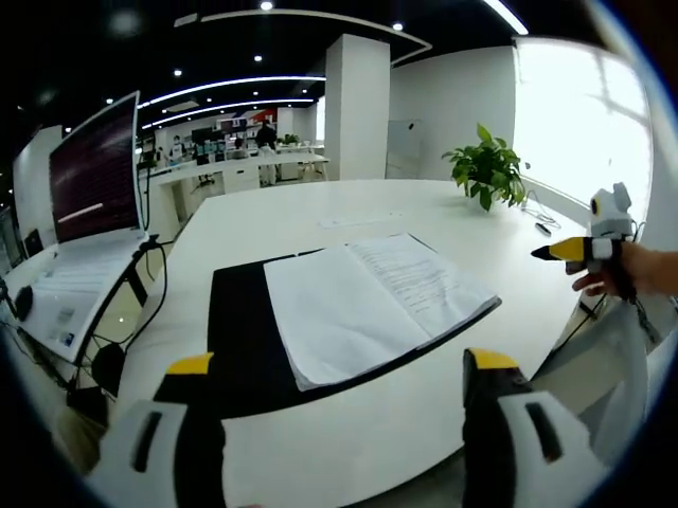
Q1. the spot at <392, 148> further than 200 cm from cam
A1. Yes.

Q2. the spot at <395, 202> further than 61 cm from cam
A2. Yes.

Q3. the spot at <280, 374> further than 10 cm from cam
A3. Yes.

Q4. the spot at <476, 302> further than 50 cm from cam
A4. No.

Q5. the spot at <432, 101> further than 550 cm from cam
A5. No.

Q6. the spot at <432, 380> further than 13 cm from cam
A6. Yes.

